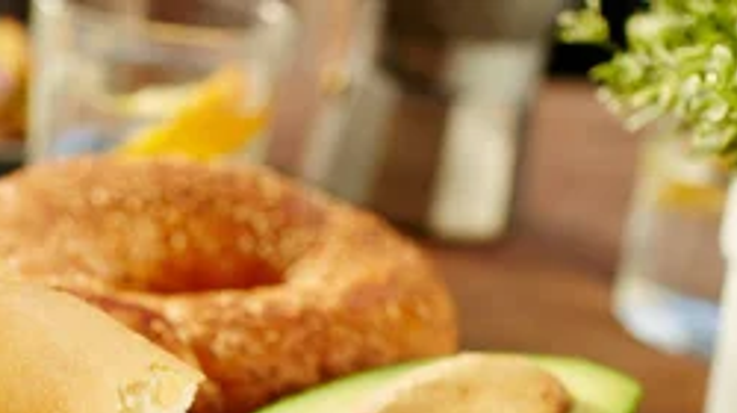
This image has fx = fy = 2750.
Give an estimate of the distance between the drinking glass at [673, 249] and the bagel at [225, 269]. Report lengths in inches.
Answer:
5.6 in
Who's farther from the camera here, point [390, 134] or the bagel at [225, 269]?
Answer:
point [390, 134]
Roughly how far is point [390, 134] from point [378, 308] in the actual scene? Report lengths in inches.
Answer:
7.2 in
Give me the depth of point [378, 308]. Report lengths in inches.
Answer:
25.5 in
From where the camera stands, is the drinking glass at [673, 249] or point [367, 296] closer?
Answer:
point [367, 296]
